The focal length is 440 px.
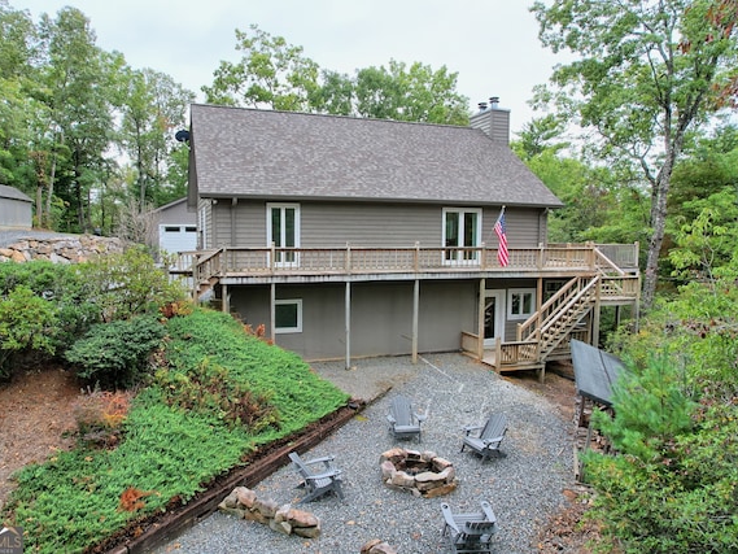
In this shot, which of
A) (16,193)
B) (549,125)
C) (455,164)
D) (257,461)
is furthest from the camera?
(549,125)

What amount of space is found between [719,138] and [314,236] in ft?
58.3

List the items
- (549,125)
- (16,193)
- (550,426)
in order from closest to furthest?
(550,426)
(16,193)
(549,125)

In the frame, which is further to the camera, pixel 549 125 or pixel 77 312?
pixel 549 125

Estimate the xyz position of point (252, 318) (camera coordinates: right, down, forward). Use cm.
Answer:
(-368, 130, 1376)

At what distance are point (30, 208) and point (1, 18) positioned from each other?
1624 centimetres

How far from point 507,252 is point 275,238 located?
24.7 ft

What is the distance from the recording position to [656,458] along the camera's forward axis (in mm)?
4424

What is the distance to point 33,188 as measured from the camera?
30.5m

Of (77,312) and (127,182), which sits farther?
(127,182)

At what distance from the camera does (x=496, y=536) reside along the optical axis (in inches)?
237

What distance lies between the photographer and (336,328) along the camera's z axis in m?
14.6

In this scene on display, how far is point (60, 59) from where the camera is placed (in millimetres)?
28829

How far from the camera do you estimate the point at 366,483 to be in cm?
725

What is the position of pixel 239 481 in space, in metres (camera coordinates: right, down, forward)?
(-2.03, 3.20, 6.84)

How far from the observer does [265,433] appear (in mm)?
7922

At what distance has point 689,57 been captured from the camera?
16.0m

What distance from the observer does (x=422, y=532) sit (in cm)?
602

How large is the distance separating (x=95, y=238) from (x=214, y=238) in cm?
1302

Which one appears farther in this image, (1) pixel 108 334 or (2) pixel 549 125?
(2) pixel 549 125

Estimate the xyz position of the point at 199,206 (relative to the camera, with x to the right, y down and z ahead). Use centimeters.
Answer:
(-688, -283, 1763)

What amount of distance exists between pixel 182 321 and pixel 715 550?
9832 millimetres

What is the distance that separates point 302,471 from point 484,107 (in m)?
18.6
